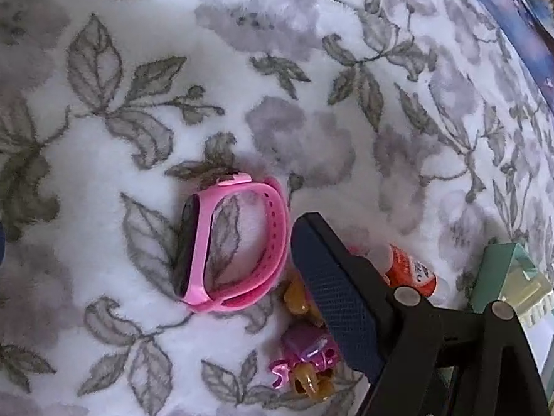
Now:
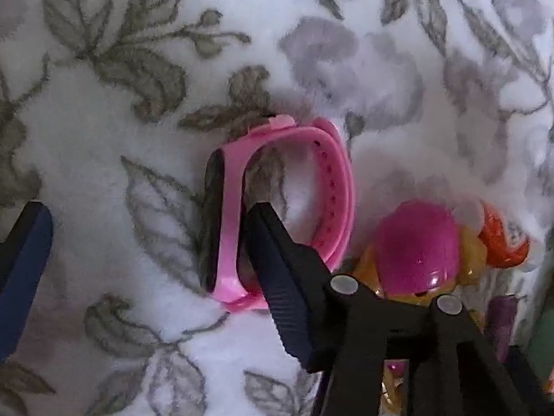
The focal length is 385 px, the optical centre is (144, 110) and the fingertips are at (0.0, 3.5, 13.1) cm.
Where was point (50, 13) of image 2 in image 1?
[73, 73]
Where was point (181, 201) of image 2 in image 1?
[163, 229]
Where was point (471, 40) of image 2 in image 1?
[402, 119]
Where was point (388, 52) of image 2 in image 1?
[330, 127]
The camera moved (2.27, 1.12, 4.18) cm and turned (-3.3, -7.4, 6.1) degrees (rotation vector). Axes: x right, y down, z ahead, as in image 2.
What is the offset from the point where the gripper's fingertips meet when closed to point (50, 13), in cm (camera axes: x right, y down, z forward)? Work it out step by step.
Same point in image 1: (73, 73)
Lens distortion: small
Without the rotation = (73, 73) rotated by (3.3, 7.4, -6.1) degrees = (118, 56)
Shift in x = 118 - 50 = 68 px
Pixels from centre = 118 - 144 = -26 px
Depth = (focal length · move right - pixels from centre · move ahead) / shift = (385 · 2.27 - (-26) · 4.18) / 68 = (873.95 - (-108.68)) / 68 = 982.63 / 68 = 14.5 cm
Right of the camera ≈ -3.7 cm
Down from the camera ≈ -3.8 cm
From the fingertips = (right, down, depth) - fingertips = (-3.7, -3.8, 14.5) - (0.0, 3.5, 13.1) = (-3.7, -7.3, 1.4) cm
Between the fingers? no
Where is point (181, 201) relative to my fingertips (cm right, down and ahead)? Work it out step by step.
Same point in image 1: (163, 229)
Lens distortion: small
Without the rotation = (163, 229) rotated by (3.3, 7.4, -6.1) degrees = (224, 202)
Shift in x = 224 - 181 = 43 px
Pixels from centre = 224 - 144 = 80 px
Depth = (focal length · move right - pixels from centre · move ahead) / shift = (385 · 2.27 - 80 · 4.18) / 43 = (873.95 - 334.4) / 43 = 539.55 / 43 = 12.5 cm
Right of the camera = (x - centre x) · depth / focal length = (181 - 144) · 12.5 / 385 = 1.2 cm
Down from the camera = (y - centre y) · depth / focal length = (201 - 110) · 12.5 / 385 = 3.0 cm
From the fingertips = (right, down, depth) - fingertips = (1.2, 3.0, 12.5) - (0.0, 3.5, 13.1) = (1.2, -0.5, -0.6) cm
Between the fingers? yes
